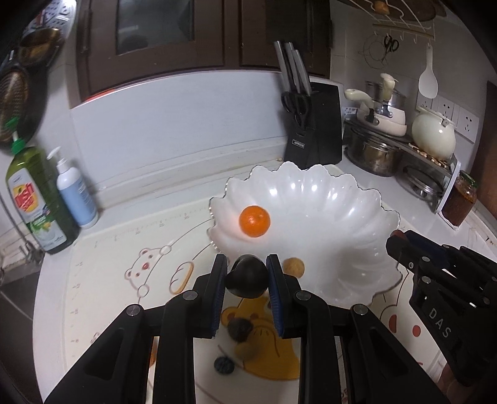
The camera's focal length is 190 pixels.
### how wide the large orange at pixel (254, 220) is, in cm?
4.6 cm

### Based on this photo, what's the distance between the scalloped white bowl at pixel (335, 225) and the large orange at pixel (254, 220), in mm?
152 mm

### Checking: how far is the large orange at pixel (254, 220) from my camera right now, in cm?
27.4 cm

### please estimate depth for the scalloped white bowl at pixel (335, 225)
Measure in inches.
12.3 in

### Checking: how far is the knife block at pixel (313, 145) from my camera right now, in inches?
16.8 in

